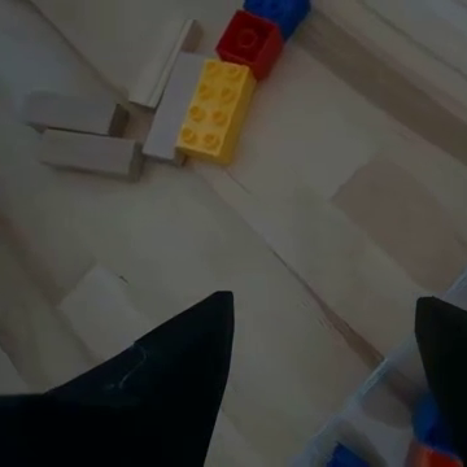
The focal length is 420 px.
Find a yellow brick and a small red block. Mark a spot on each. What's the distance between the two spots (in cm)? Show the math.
Yellow brick: pixel (210, 130), depth ≈ 27.0 cm
Small red block: pixel (251, 44), depth ≈ 27.2 cm
Offset across the image ≈ 6.2 cm
Depth offset = 27.2 - 27.0 = 0.2 cm
Total distance = sqrt(offset across the image^2 + depth offset^2) = sqrt(6.2^2 + 0.2^2) = 6.2 cm
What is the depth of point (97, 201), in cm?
29.8
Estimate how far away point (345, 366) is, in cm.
24.7
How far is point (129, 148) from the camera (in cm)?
28.3
